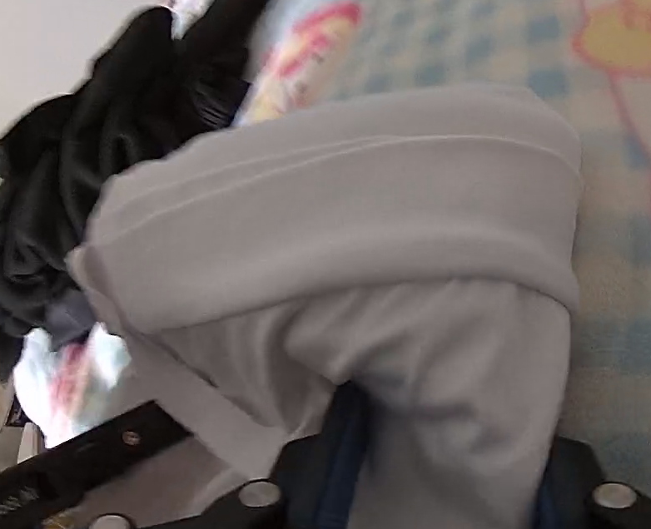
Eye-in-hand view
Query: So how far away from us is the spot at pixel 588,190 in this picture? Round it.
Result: 13 centimetres
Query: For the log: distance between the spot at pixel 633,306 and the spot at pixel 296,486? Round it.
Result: 9 centimetres
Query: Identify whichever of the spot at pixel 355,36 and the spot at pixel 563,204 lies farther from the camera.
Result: The spot at pixel 355,36
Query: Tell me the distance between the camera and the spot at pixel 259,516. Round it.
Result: 8 centimetres
